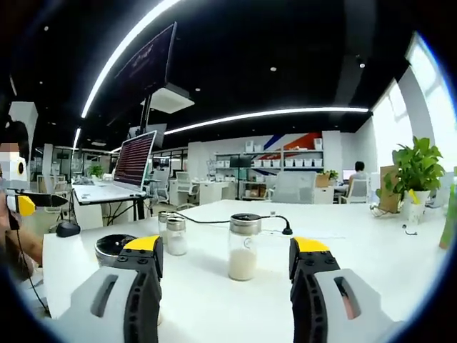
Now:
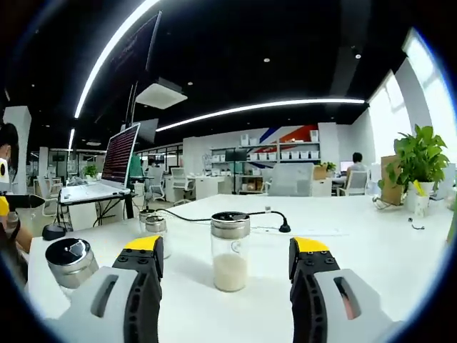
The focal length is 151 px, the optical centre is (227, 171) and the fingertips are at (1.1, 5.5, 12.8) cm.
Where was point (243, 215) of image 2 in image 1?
[256, 216]
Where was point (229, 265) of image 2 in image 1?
[241, 258]
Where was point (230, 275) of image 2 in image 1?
[242, 266]
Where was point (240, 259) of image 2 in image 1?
[250, 253]
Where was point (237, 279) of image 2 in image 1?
[248, 269]
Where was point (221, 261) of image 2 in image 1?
[234, 254]
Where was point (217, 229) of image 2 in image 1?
[235, 226]
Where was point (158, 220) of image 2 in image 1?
[177, 220]
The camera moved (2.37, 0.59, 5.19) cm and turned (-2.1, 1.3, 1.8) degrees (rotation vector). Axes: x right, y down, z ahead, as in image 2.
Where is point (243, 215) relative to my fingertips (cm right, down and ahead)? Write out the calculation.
In image 1: (256, 216)
Lens distortion: too large to triangulate
Estimated depth ≈ 20.2 cm
Right of the camera ≈ 2.3 cm
Down from the camera ≈ 6.2 cm
Offset = (right, down, depth) − fingertips = (2.3, 6.2, 20.2) − (1.1, 5.5, 12.8) = (1.2, 0.7, 7.4) cm
Between the fingers? no
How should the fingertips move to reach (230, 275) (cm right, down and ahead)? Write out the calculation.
In image 1: (242, 266)
Lens distortion: too large to triangulate
Estimated depth ≈ 17.7 cm
Right of the camera ≈ 0.4 cm
Down from the camera ≈ 14.8 cm
Offset = (right, down, depth) − fingertips = (0.4, 14.8, 17.7) − (1.1, 5.5, 12.8) = (-0.7, 9.3, 4.9) cm
Between the fingers? no
